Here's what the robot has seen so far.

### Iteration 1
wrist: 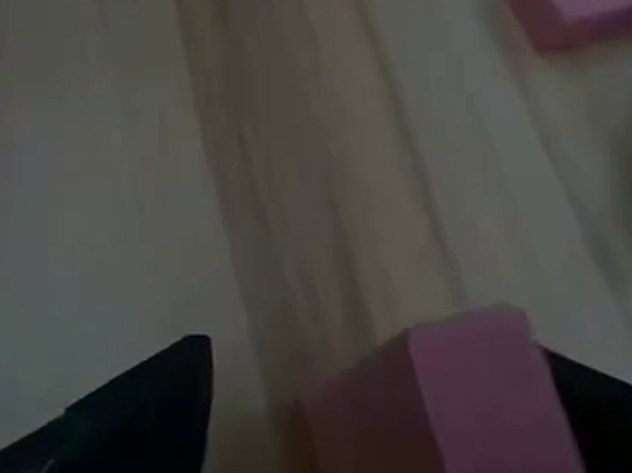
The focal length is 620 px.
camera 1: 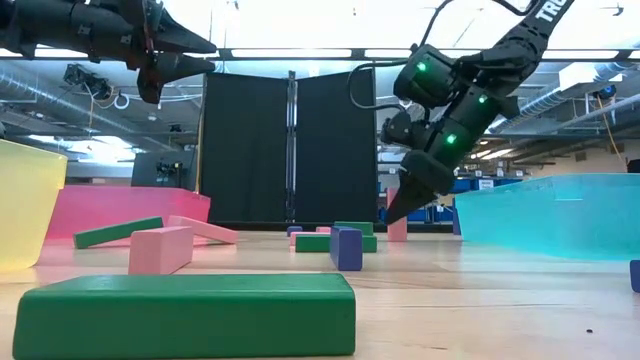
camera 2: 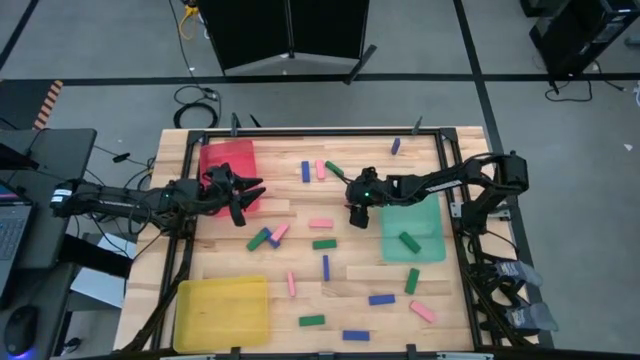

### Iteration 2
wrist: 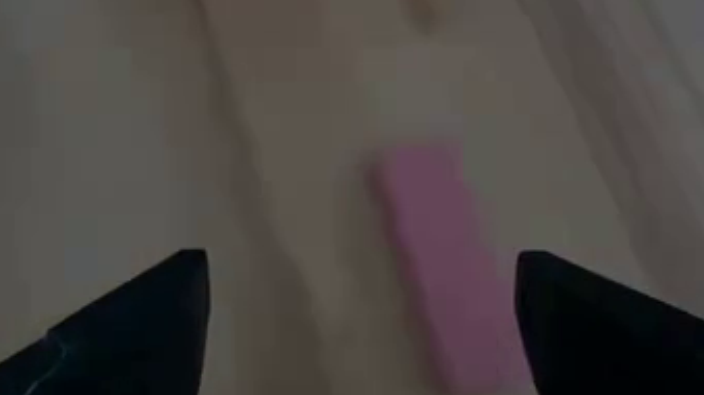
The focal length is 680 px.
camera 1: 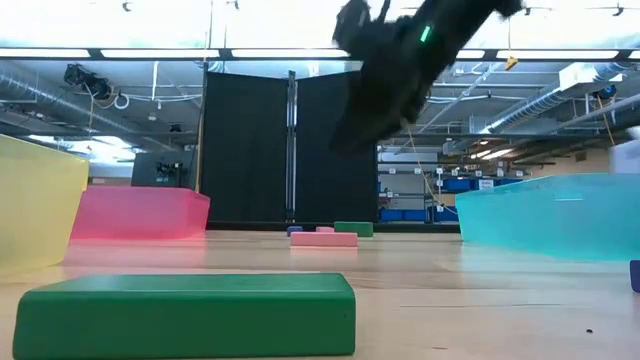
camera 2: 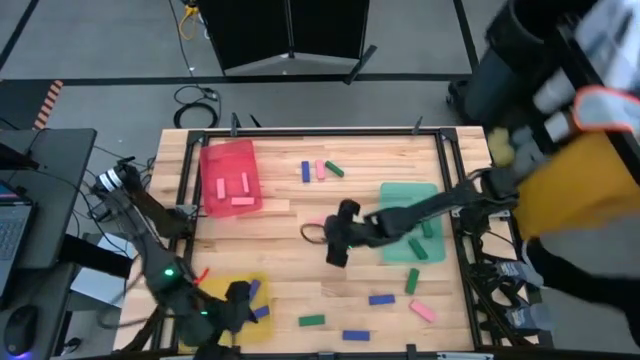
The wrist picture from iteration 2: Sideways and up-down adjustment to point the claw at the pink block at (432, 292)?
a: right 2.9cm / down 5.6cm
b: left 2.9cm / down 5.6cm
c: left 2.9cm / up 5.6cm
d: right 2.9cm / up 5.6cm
a: right 2.9cm / down 5.6cm

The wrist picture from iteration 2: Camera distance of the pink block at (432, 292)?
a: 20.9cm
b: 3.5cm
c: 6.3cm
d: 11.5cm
a: 20.9cm

